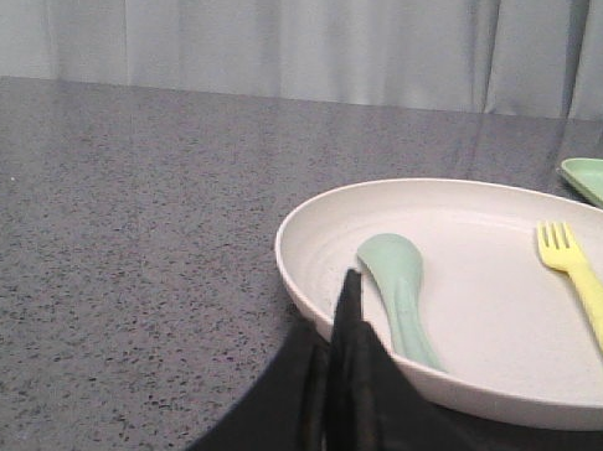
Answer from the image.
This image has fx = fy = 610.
depth at the spot at 392,385 (m) ... 0.086
depth of the spot at 55,383 (m) ... 0.243
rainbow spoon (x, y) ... not visible
